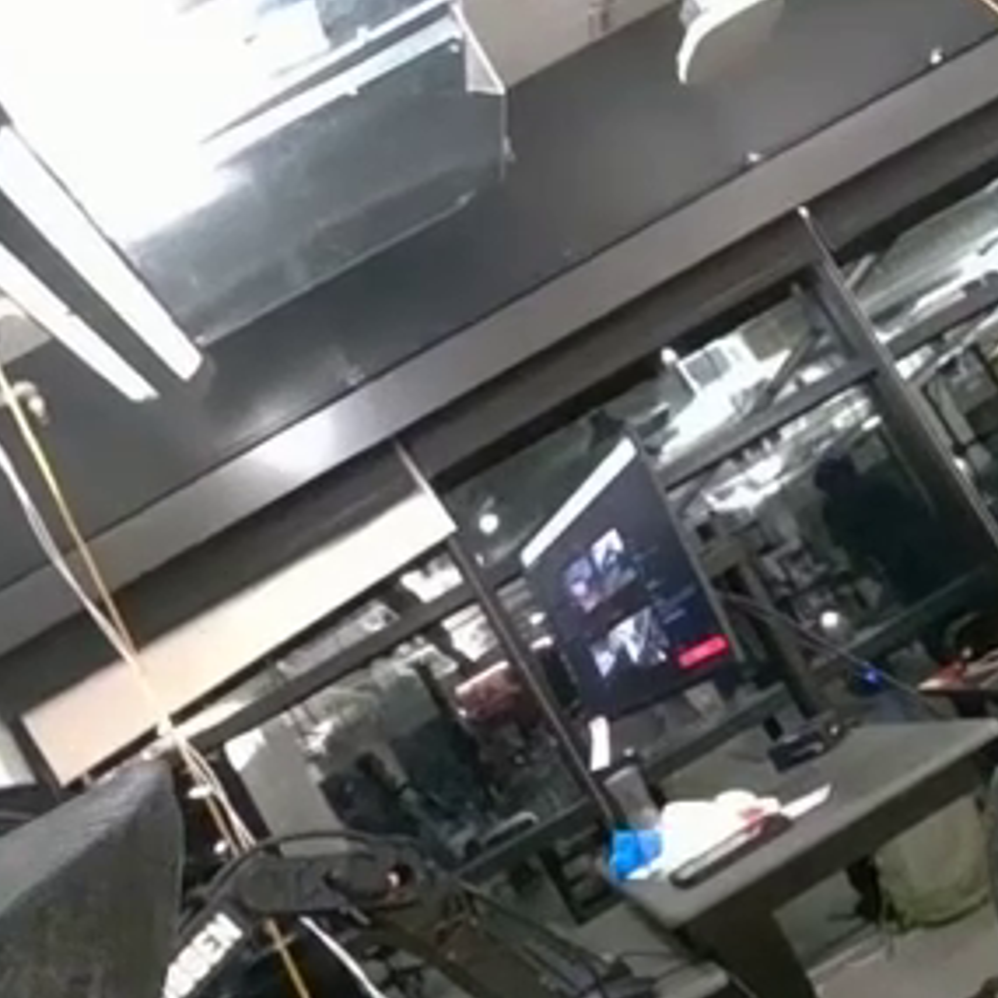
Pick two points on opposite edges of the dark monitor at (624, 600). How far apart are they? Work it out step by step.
True span ≈ 30.8 cm
Endpoints: (575, 495), (669, 695)
Span in the image = √((669 − 575)² + (695 − 495)²) = 221 px
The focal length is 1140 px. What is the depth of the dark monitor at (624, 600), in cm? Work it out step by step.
Depth = focal length × true span / span in the image = 1140 × 30.8 / 221 = 158.9 cm
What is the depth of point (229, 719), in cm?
360.1
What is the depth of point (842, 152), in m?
3.506
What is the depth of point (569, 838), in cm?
361.7
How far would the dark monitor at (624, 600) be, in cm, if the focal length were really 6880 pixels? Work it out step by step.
Depth = focal length × true span / span in the image = 6880 × 30.8 / 221 = 958.8 cm
